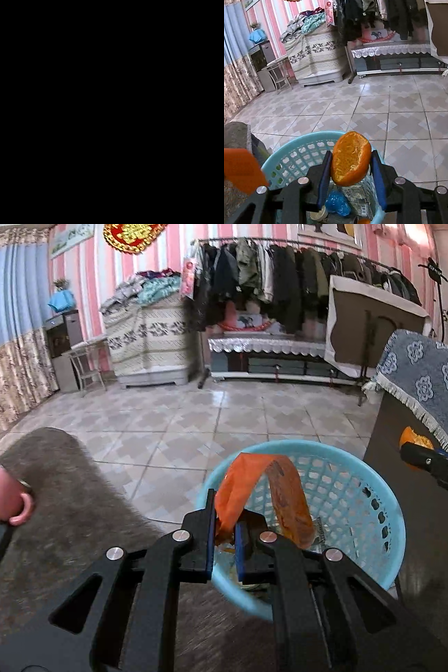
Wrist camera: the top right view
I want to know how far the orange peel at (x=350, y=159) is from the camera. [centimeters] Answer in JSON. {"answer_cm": 10.2}
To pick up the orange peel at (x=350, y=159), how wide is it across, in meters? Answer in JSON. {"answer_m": 0.029}
